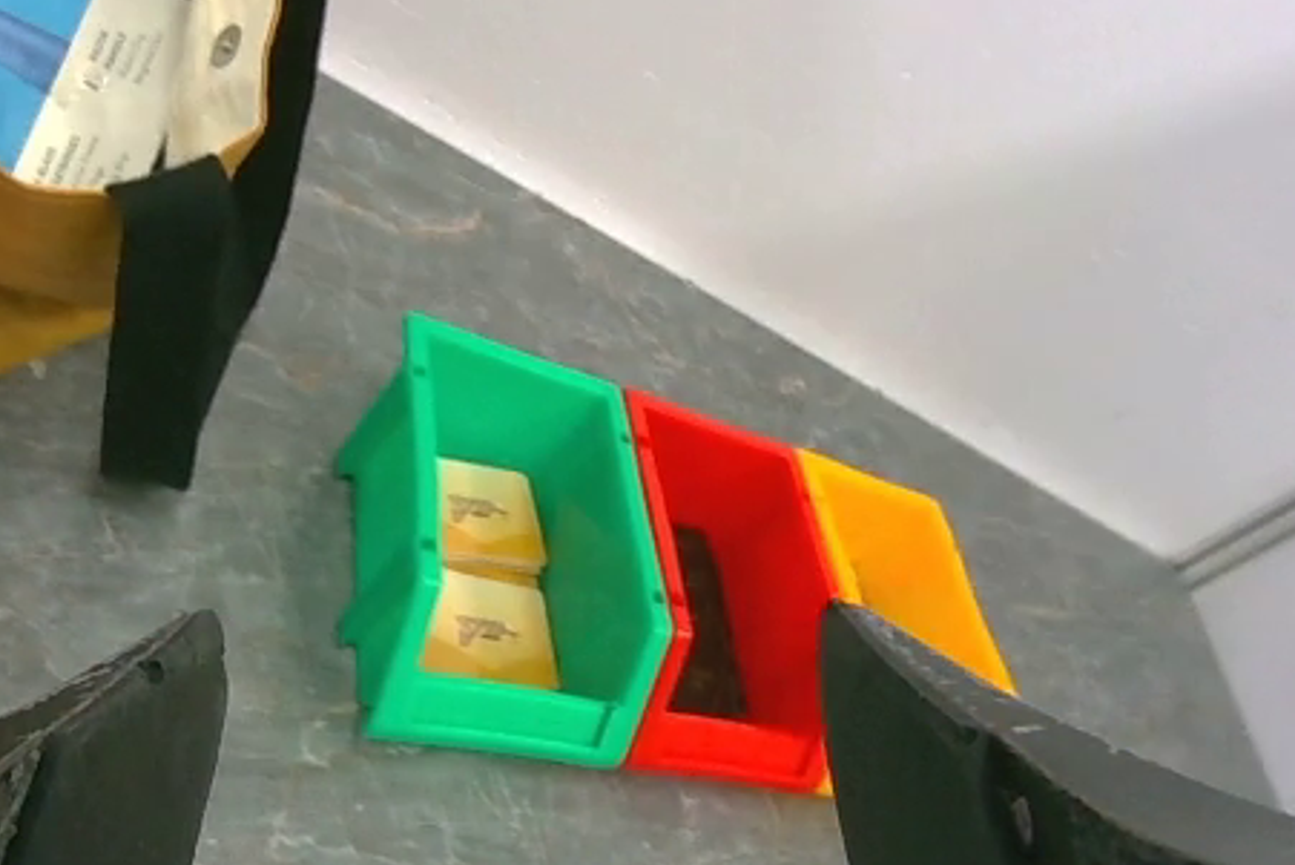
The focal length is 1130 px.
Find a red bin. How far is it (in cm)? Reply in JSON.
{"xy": [725, 487], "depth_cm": 61.5}
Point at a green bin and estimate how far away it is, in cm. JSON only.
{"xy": [469, 400], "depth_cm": 53.5}
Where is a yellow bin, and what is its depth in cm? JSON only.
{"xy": [891, 538], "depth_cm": 68.0}
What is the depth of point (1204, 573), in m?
1.060
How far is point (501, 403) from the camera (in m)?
0.541
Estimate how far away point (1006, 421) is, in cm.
95.8
